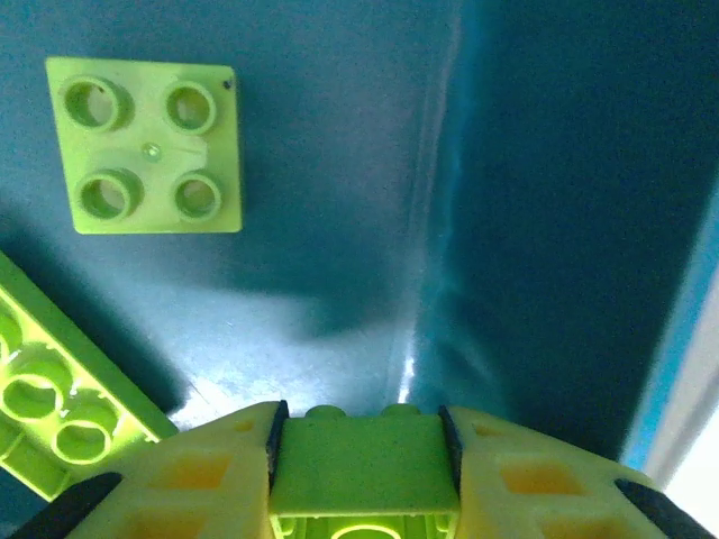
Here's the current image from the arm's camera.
What distance is the light green lego at <362, 477> from the camera at (mm)? Number only. 75
How far does the camera sit from the surface at <664, 451> (mm)? Number only. 79
Give the depth of the surface at <301, 291> relative to the camera. I need it in mm. Number only. 117
closest to cam between the surface at <296, 151> and the surface at <601, 175>? surface at <601, 175>
What's the camera depth reading for the surface at <330, 469> (mm)? Number only. 77
Find the distance between the surface at <99, 288> and the camera. I need it in mm. Number only. 107
Less than 300 millimetres from the camera: is that where the surface at <460, 341> is? (Y/N) Y
Could you tell me how far apart the light green lego at <362, 477> and the surface at <460, 341> really are (mm)? Number only. 52
